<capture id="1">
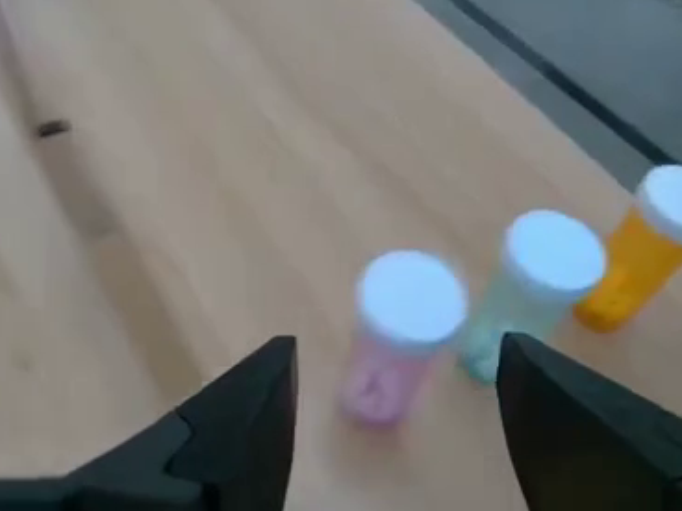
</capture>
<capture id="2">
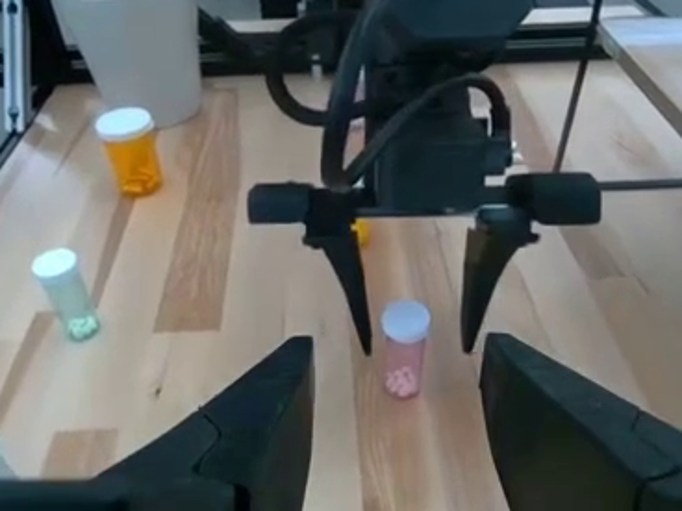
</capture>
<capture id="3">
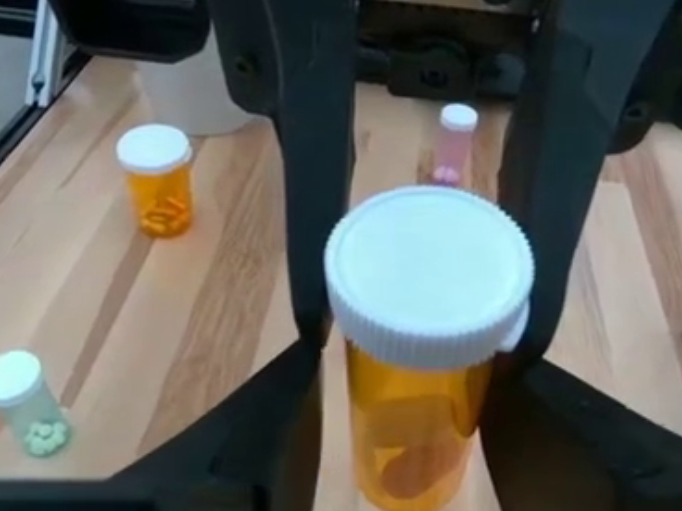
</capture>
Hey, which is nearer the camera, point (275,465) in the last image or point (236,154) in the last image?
Point (275,465) in the last image is in front.

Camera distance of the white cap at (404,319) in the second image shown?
That's 329 millimetres.

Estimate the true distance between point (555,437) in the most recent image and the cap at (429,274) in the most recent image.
Close to 25 millimetres.

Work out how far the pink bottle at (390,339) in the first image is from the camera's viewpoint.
Close to 143 millimetres.

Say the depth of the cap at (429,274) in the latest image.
Around 78 millimetres.

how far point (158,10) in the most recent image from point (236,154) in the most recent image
About 346 millimetres.

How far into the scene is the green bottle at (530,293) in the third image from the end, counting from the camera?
I'd estimate 158 millimetres.

